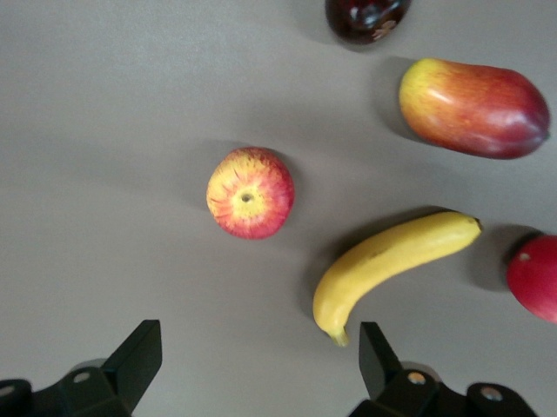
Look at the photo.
1. What distance along the pointing axis separates the jaws from the pinkish-red round fruit at column 533, row 265?
Options: 28 centimeters | 7 centimeters | 14 centimeters | 3 centimeters
14 centimeters
2. In the gripper frame, how far must I translate up or down so I'm aligned with the apple at column 250, row 188?
Options: 7 centimeters down | 7 centimeters up
7 centimeters up
3. Need to know: does aligning with the pinkish-red round fruit at column 533, row 265 require a leftward move of the jaws?
Options: Yes | No
No
4. Estimate the straight-line distance from the gripper tips to the banana at column 416, row 242.
Options: 20 centimeters | 12 centimeters | 7 centimeters | 4 centimeters
20 centimeters
